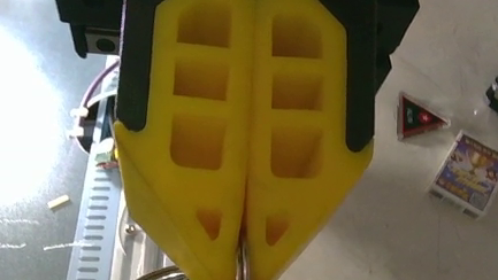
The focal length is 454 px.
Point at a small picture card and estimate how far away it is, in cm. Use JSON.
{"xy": [472, 172], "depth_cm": 47.4}
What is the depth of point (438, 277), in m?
0.43
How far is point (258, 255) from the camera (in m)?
0.08
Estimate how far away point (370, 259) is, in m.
0.44
